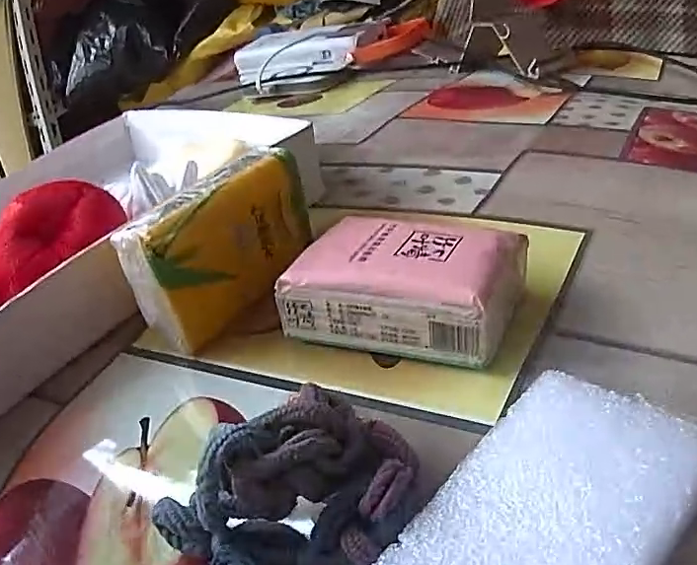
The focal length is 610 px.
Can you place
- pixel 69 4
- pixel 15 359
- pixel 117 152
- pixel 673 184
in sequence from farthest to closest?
1. pixel 69 4
2. pixel 117 152
3. pixel 673 184
4. pixel 15 359

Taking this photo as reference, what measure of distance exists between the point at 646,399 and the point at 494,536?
0.076 m

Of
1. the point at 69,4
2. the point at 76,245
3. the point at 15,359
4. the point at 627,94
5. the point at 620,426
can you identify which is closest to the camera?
the point at 620,426

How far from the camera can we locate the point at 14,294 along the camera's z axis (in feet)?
0.756

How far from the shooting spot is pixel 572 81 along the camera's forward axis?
17.85 inches

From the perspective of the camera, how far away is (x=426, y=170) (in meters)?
0.324

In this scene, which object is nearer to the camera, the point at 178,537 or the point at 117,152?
the point at 178,537

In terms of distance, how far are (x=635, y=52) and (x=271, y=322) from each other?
0.461m

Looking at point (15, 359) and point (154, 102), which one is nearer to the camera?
point (15, 359)

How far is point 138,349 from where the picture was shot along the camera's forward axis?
237 millimetres

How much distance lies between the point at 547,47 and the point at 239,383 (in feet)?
1.380

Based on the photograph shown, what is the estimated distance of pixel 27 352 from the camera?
22.3 cm

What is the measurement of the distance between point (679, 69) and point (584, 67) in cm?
8.3

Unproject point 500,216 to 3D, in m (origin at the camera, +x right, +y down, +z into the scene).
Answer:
(0.065, -0.031, 0.265)

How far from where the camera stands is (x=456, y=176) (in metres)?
0.311

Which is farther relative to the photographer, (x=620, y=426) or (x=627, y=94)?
(x=627, y=94)

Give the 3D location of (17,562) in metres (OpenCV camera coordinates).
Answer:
(-0.110, 0.078, 0.159)

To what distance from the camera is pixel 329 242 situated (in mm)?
211

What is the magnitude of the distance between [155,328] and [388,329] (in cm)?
9.4

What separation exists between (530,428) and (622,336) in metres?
0.070

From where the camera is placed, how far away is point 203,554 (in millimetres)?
143

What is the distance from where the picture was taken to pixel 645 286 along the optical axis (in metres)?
0.204

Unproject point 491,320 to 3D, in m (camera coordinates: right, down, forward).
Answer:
(0.041, 0.011, 0.175)
